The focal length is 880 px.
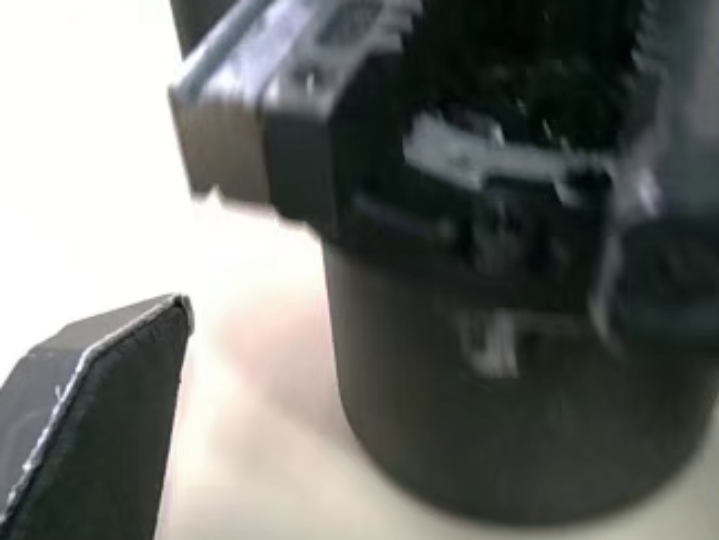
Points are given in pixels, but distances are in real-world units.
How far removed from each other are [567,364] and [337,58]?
0.037 metres

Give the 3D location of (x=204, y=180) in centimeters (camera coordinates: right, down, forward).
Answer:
(-1.0, -0.6, 5.9)

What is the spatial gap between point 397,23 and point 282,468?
0.062 meters

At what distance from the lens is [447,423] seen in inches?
3.49

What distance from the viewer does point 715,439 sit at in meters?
0.103

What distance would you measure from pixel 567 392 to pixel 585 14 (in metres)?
0.034

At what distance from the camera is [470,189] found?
6.0cm

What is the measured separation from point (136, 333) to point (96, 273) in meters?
0.044

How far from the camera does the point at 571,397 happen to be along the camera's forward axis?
0.082 m

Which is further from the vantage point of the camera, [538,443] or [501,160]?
[538,443]

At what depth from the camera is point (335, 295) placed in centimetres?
9.3

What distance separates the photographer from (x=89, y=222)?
136mm

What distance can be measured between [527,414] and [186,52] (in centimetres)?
4.6

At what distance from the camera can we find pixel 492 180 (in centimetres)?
6.0

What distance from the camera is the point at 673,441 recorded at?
93mm

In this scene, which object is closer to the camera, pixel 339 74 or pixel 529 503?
pixel 339 74

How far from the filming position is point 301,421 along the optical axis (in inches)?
4.28

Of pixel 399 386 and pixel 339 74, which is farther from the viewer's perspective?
pixel 399 386

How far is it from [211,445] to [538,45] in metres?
0.062

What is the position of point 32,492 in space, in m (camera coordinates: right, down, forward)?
(-0.023, 0.016, 0.064)

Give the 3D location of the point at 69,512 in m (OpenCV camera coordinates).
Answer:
(-0.022, 0.019, 0.069)
